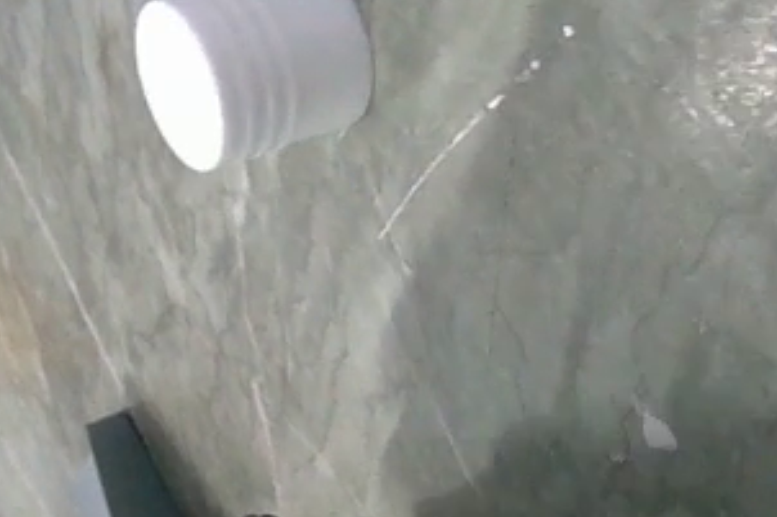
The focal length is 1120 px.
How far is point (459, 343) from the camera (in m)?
0.14
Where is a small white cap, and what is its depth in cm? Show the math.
Location: (250, 45)
Edges: (147, 95), (364, 30)
Size in the image = √((364 − 147)² + (95 − 30)²) = 227 px
Physical size ≈ 2.6 cm
Depth = focal length × physical size ÷ size in the image = 1120 × 2.6 ÷ 227 = 12.8 cm
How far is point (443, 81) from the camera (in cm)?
12.1
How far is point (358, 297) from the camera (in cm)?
15.7
